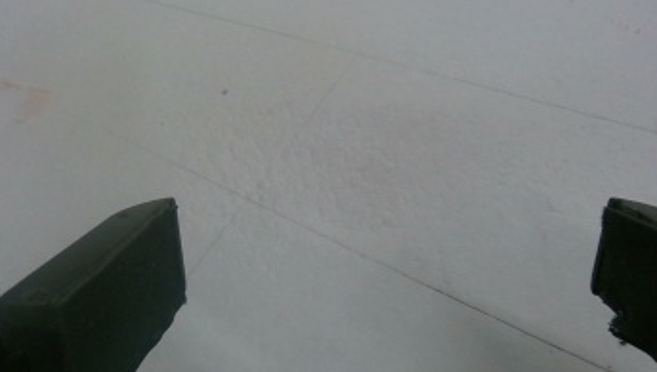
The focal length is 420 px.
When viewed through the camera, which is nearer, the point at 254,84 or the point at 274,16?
the point at 254,84

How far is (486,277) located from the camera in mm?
141

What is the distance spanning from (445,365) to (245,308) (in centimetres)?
7.2

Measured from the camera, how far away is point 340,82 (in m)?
0.20

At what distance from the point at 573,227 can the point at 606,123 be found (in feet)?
0.17

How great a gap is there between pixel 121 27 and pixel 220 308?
0.664 feet

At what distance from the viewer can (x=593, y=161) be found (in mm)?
155

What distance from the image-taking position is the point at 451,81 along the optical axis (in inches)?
7.48

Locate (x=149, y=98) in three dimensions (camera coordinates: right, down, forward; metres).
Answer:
(-0.094, -0.046, 0.223)

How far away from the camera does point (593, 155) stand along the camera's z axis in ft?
0.51

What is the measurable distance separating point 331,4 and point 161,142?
12.1cm

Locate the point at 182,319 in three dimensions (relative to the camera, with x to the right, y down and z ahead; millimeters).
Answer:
(-53, 49, 154)

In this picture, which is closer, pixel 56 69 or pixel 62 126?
pixel 62 126

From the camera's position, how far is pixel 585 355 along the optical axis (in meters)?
0.12

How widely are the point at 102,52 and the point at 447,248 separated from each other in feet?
0.76

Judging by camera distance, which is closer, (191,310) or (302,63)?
(191,310)

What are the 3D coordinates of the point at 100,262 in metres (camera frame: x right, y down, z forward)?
(-0.035, 0.012, 0.066)

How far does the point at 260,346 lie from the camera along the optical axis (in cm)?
14.4

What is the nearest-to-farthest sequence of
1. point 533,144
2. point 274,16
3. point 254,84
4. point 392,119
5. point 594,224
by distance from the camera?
point 594,224
point 533,144
point 392,119
point 254,84
point 274,16

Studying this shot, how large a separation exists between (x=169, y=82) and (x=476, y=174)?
166 millimetres

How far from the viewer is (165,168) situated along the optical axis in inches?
7.66

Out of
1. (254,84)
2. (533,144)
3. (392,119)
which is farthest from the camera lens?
(254,84)

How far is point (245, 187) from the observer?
18.0cm
